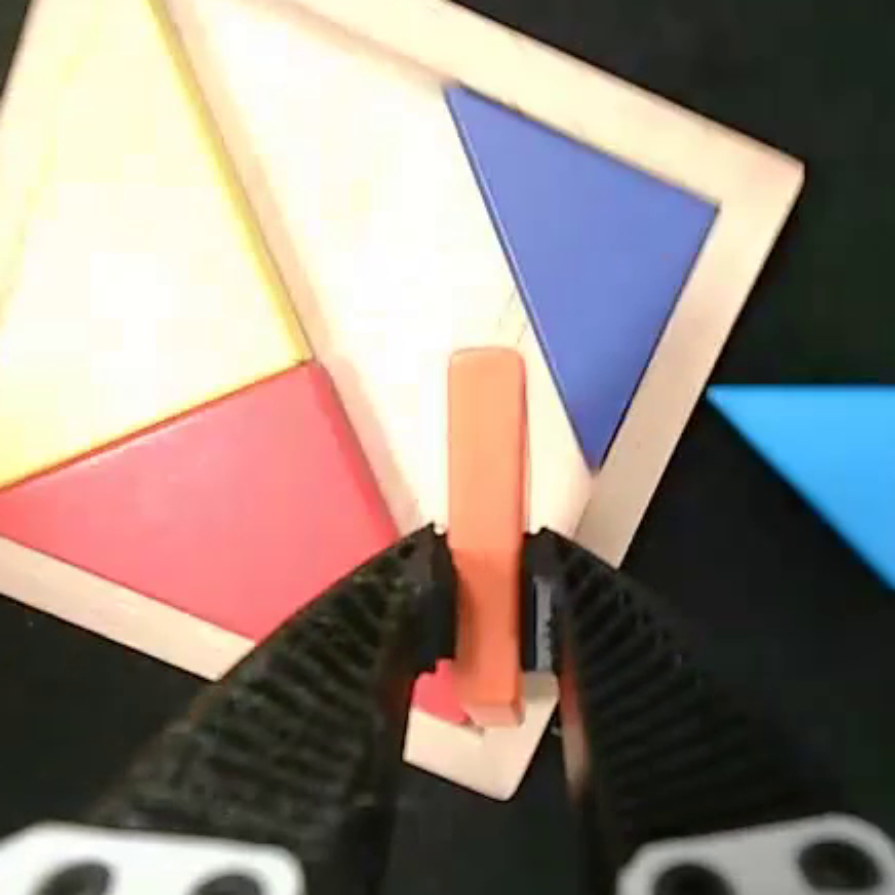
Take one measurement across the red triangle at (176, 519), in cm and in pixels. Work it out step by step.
Physical size ≈ 3.7 cm
Edge pixels: (140, 432), (220, 626)
Size in pixels = √((220 - 140)² + (626 - 432)²) = 210 px
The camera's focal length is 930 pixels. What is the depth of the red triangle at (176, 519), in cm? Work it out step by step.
Distance from the camera = focal length · physical size / size in pixels = 930 · 3.7 / 210 = 16.4 cm
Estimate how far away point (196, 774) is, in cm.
8.7
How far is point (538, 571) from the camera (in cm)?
12.8
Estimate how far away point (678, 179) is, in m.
0.152
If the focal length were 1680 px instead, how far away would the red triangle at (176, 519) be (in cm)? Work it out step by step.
Distance from the camera = focal length · physical size / size in pixels = 1680 · 3.7 / 210 = 29.6 cm
